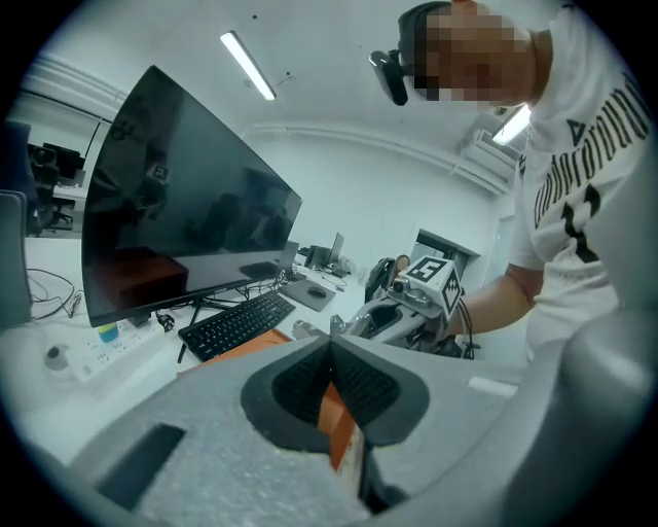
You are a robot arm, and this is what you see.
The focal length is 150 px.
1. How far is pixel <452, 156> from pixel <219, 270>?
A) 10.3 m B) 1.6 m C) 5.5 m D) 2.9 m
D
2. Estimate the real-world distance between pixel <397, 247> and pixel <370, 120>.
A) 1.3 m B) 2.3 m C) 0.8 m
B
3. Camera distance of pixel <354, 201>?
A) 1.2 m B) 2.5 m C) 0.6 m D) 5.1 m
B
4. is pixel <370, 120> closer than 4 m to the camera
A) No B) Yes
B
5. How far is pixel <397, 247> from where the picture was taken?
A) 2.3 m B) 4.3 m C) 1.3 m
A
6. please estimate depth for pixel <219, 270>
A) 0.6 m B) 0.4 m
B
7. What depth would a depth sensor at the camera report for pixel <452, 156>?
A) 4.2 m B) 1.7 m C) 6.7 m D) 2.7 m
B
